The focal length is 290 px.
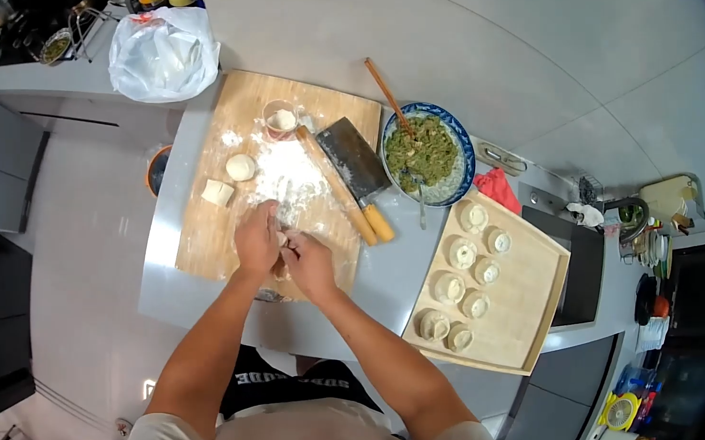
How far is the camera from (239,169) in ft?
1.71

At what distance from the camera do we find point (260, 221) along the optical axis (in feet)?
1.61

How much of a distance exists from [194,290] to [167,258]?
0.09m

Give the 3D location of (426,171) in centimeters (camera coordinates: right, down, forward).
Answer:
(17.2, -11.0, 65.6)

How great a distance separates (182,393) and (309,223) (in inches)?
15.50

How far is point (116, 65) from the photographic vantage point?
1.401 feet

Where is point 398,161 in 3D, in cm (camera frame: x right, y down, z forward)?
(10.2, -12.7, 62.7)

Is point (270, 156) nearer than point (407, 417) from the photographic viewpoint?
No

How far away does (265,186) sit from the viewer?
0.56 m

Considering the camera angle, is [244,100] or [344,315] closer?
[344,315]

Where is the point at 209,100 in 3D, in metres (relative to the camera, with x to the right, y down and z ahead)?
(-0.311, -0.264, 0.553)

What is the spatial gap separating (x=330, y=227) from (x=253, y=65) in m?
0.40

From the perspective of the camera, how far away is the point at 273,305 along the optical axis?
0.57 meters

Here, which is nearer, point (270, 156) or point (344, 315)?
point (344, 315)

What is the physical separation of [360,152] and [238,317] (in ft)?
1.33

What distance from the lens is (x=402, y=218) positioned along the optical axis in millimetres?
650

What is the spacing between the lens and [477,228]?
0.65m

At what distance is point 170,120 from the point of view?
955mm

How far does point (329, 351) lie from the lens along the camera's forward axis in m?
0.61

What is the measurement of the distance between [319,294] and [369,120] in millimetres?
392

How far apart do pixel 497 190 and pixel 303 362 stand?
875 mm
